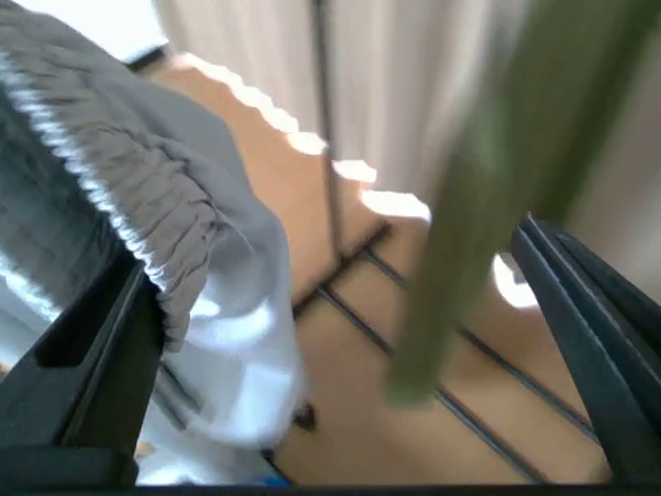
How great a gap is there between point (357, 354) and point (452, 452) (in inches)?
11.16

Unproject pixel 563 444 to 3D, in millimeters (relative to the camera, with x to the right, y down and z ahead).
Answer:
(467, 394, 900)

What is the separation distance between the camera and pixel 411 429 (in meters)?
0.957

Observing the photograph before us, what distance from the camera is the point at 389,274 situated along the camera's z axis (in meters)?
1.087

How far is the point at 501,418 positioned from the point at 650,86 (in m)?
0.663

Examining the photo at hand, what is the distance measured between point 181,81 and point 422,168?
0.911 meters

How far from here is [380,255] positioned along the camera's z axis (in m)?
1.112

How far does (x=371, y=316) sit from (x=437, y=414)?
0.839 feet

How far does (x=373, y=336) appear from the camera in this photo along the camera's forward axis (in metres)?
1.050

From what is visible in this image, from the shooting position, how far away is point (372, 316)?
1059 millimetres

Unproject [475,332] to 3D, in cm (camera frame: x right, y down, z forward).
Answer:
(32.3, 18.9, 100.8)

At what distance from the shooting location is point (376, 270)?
1095 millimetres

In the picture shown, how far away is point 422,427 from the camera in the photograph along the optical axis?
95.4 centimetres

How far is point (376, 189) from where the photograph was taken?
1.187 meters

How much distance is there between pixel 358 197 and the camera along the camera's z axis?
3.911ft

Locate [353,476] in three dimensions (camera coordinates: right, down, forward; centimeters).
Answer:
(4.6, 47.5, 93.0)
